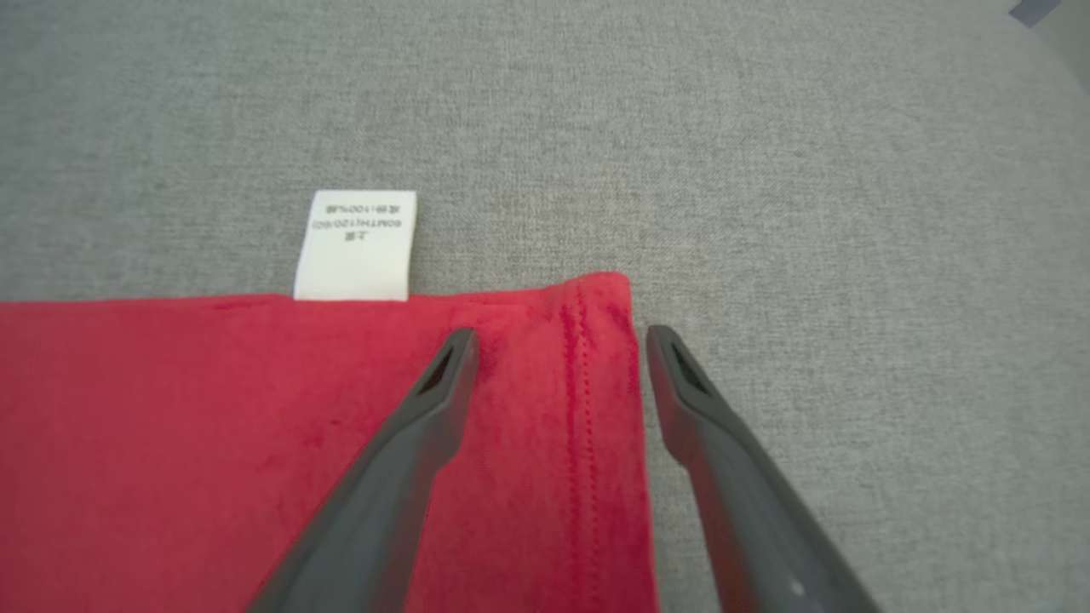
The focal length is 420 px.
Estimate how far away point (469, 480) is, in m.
0.099
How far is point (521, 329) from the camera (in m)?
0.109
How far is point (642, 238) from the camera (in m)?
0.122
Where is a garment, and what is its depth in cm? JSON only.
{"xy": [170, 426], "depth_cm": 9.3}
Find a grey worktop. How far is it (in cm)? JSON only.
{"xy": [851, 214], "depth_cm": 13.4}
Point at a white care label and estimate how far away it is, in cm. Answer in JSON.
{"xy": [356, 246], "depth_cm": 10.5}
